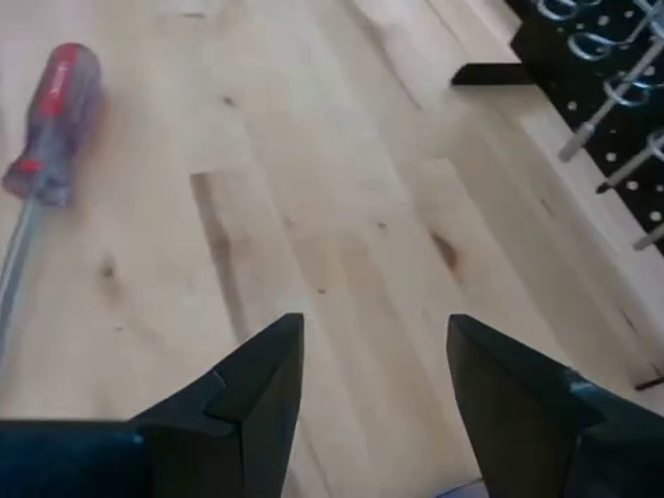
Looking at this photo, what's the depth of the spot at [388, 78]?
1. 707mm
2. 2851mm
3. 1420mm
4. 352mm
4
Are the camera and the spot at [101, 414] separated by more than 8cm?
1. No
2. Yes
2
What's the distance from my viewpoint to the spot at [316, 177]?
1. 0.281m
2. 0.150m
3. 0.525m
1
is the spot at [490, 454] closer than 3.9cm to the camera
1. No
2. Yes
1
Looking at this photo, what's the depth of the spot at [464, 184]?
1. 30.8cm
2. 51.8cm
1
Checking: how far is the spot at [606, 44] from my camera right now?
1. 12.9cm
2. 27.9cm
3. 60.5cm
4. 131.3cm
2
